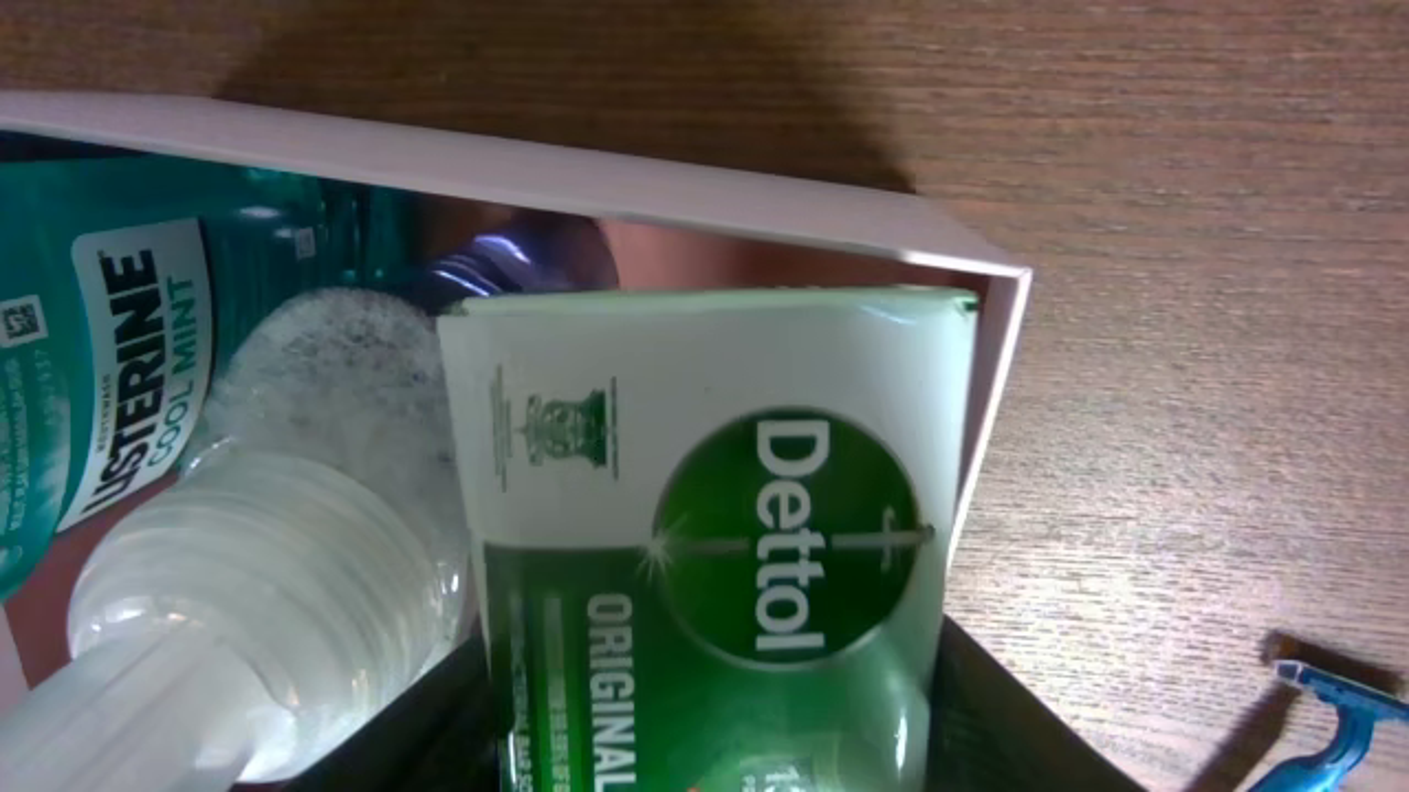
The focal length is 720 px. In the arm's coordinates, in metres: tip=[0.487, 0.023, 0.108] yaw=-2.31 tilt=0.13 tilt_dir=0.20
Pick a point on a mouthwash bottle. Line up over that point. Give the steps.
Mouthwash bottle: pixel (159, 245)
Going straight down, the gripper lands at: (696, 655)
Error right in the image ≈ -0.098 m
Error up in the image ≈ 0.047 m
Image right, in the arm's axes = (cos(yaw), sin(yaw)) = (cos(-2.31), sin(-2.31)) = (-0.674, -0.739)
Image up, in the arm's axes = (-sin(yaw), cos(yaw)) = (0.739, -0.674)
Move = error right × image right + error up × image up = -0.098 × (-0.674, -0.739) + 0.047 × (0.739, -0.674) = (0.101, 0.041) m
Target = tip + move = (0.487, 0.023) + (0.101, 0.041) = (0.588, 0.064) m
Length of the move = √(0.101² + 0.041²) = 0.109 m
Already lined up (within 0.02 m)? 0.109 ≥ 0.02, so no
